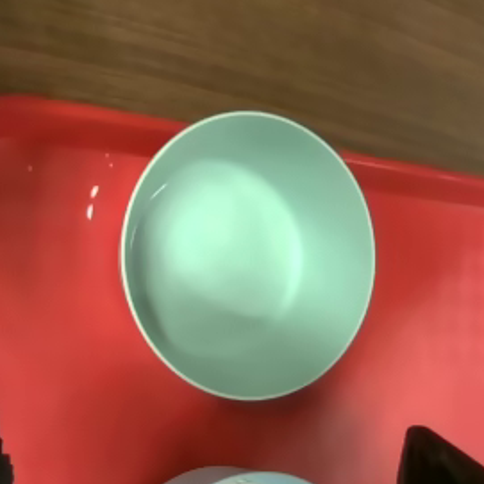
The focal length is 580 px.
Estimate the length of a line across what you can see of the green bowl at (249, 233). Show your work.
Real span ~ 12.4 cm
Opposite edges: (248, 113), (248, 399)
Span in pixels = 399 - 113 = 286 px
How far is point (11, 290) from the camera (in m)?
0.25
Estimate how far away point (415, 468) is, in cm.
8.8
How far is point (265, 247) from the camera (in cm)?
29.6
